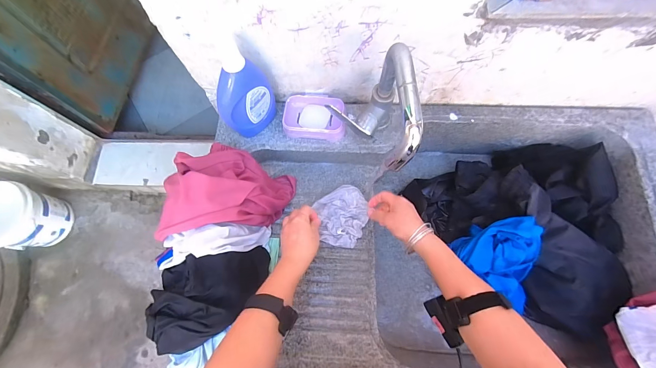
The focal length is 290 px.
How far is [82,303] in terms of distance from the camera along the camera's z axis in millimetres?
1302

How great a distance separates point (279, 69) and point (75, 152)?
1.234 meters

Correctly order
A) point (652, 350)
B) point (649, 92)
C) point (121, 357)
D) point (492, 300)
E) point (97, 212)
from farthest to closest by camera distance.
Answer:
point (97, 212) → point (121, 357) → point (649, 92) → point (652, 350) → point (492, 300)

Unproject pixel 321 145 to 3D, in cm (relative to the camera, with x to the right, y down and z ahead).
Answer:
(-1.4, -8.1, 60.4)

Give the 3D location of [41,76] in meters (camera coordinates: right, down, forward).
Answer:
(-1.023, -0.384, 1.044)

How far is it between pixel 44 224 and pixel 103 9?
95.0 centimetres

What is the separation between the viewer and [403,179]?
0.753m

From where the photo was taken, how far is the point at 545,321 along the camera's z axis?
615mm

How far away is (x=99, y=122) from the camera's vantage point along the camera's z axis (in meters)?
1.309

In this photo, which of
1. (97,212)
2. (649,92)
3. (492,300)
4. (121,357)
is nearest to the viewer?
(492,300)

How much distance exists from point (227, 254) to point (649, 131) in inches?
32.78

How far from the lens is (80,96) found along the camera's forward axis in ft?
3.933

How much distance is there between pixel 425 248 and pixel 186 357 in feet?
1.360

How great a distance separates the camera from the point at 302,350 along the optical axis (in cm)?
49.6

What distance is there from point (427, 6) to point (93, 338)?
174.8 centimetres

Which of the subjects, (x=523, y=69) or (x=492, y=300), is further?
(x=523, y=69)

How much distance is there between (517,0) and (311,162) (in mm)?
445

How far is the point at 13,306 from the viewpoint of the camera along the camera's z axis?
1.338 metres

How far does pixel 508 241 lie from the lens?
1.911 feet

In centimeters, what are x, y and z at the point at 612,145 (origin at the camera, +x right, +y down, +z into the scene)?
(58.6, -7.9, 60.2)

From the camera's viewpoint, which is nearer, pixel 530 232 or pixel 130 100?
pixel 530 232

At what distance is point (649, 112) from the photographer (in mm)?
588

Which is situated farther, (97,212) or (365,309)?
(97,212)
